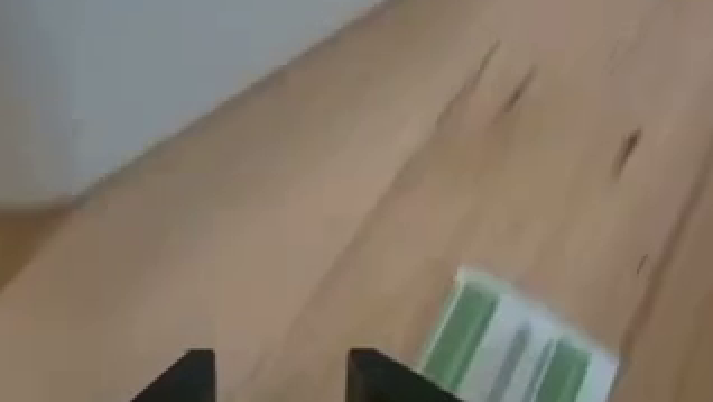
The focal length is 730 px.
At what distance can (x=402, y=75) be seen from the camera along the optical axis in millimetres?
173

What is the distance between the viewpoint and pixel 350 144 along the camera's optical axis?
15.9cm

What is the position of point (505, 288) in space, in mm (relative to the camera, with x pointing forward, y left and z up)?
(152, -29, -18)

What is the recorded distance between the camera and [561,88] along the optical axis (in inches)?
7.21

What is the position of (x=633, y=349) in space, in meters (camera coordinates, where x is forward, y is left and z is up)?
(0.153, -0.053, -0.029)

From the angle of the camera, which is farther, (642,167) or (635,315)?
(642,167)

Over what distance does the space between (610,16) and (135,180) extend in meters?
0.13

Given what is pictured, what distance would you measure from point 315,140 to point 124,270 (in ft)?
0.16

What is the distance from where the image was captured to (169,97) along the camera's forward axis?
0.12 m

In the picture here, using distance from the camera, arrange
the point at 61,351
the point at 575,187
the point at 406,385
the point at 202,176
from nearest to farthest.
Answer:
1. the point at 406,385
2. the point at 61,351
3. the point at 202,176
4. the point at 575,187

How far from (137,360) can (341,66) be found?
0.269ft

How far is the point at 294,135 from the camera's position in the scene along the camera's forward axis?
6.15 inches

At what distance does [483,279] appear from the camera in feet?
0.50

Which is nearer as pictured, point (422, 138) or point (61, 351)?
point (61, 351)

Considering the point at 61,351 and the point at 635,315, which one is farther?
the point at 635,315

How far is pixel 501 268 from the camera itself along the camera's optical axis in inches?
6.06

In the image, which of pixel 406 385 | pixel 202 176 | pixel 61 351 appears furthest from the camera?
pixel 202 176

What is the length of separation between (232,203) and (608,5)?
0.378 feet

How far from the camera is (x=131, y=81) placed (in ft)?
0.36

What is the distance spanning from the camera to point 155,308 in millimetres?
129

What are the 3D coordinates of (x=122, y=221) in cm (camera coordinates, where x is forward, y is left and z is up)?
(13.6, 4.5, -0.4)

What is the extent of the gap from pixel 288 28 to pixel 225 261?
47mm

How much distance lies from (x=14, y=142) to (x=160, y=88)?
0.03 metres
